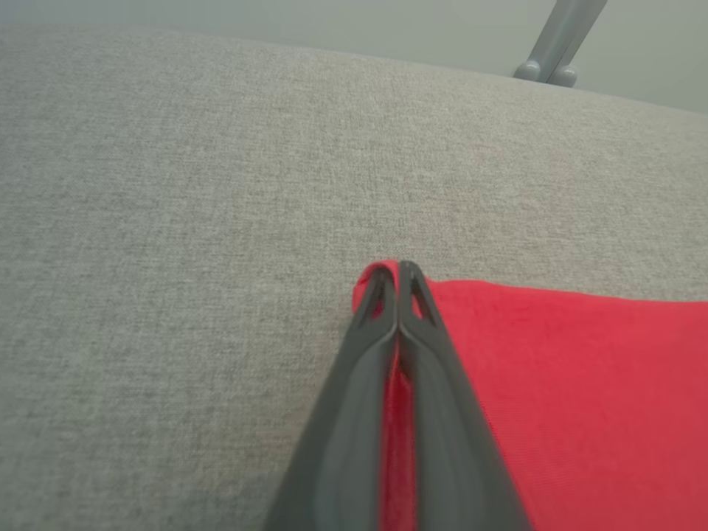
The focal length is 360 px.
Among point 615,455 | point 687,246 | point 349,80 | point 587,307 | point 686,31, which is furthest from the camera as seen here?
point 686,31

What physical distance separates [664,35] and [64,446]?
77.2cm

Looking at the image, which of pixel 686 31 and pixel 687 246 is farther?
pixel 686 31

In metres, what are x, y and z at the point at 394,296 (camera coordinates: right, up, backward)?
(0.010, -0.007, -0.088)

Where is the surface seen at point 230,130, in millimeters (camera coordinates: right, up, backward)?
(-57, 63, -169)

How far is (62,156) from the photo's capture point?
0.497 feet

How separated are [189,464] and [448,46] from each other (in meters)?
0.580

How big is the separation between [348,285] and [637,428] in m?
0.109

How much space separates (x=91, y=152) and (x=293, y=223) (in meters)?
0.091

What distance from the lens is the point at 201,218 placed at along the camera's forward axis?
0.140 metres

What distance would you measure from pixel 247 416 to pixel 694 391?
15.6 centimetres

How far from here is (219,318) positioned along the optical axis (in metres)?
0.120

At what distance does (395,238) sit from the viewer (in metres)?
0.144

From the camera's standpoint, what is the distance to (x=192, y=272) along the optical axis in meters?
0.128

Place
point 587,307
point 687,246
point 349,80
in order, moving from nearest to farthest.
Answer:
point 587,307 → point 687,246 → point 349,80

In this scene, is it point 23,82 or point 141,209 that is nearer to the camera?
point 141,209

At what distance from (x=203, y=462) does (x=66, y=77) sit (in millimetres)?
198

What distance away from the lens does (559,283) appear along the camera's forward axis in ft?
0.459

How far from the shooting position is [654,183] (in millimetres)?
186

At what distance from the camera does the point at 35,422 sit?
0.332 feet

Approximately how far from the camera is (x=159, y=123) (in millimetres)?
167

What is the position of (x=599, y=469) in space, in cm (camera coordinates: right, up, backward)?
(7.5, -6.3, -10.3)

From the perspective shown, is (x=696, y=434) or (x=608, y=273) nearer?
(x=696, y=434)
